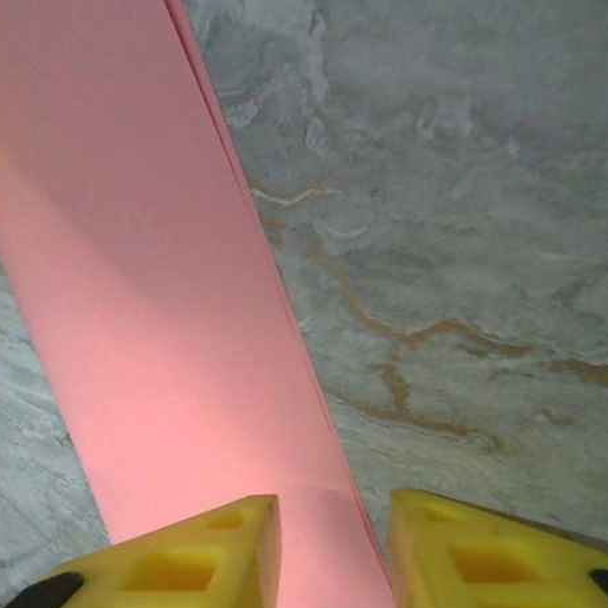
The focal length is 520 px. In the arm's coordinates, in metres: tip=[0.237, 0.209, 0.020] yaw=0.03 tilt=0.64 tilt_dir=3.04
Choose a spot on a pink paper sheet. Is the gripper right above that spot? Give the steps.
Pink paper sheet: at (90, 132)
Going straight down, the gripper lands at: (356, 496)
Gap right in the picture: about -0.063 m
Gap up in the picture: about 0.066 m
Picture right, in the arm's axes = (cos(yaw), sin(yaw)) = (cos(0.03), sin(0.03)) = (1.000, 0.030)
Picture up, in the arm's axes = (-sin(yaw), cos(yaw)) = (-0.030, 1.000)
Move = gap right * picture right + gap up * picture up = -0.063 * (1.000, 0.030) + 0.066 * (-0.030, 1.000) = (-0.065, 0.064) m
Target = tip + move = (0.237, 0.209) + (-0.065, 0.064) = (0.172, 0.273) m
Distance to move = sqrt((-0.065)^2 + 0.064^2) = 0.091 m
Lined up (within 0.02 m)? 0.091 >= 0.02, so no
